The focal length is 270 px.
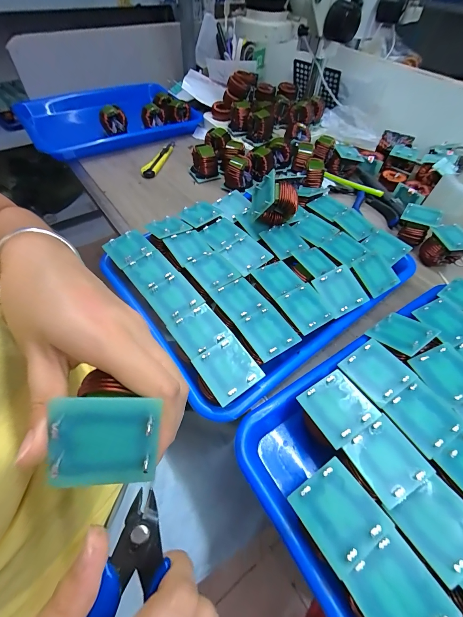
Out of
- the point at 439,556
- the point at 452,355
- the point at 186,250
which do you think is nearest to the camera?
the point at 439,556

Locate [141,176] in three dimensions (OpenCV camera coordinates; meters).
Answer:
(-0.163, -0.238, 0.491)

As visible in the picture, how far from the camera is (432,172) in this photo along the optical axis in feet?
1.556

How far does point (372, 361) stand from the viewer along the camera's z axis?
0.243 m

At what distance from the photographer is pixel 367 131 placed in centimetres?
53.3

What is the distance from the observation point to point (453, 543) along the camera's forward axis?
16.6 cm

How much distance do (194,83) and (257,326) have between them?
2.152 ft

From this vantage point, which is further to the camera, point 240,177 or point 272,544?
point 272,544

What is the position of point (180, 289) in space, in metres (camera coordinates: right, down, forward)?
(-0.052, -0.020, 0.276)

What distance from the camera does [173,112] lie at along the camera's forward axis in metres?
0.589

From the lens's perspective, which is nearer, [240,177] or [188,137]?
[240,177]

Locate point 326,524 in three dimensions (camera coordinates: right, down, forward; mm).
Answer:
(60, 137, 171)

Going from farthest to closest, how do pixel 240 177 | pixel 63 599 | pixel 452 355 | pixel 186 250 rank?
pixel 240 177
pixel 186 250
pixel 452 355
pixel 63 599

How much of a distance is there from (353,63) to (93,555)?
81.3 cm

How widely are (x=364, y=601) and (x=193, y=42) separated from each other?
3.475ft

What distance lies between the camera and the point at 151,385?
12.7 cm

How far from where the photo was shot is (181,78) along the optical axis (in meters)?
0.732

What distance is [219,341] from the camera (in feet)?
0.790

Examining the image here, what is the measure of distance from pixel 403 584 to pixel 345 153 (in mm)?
554

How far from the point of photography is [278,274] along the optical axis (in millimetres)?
303

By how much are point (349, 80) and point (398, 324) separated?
62.3 cm

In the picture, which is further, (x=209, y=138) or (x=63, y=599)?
(x=209, y=138)

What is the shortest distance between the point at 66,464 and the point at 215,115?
684mm
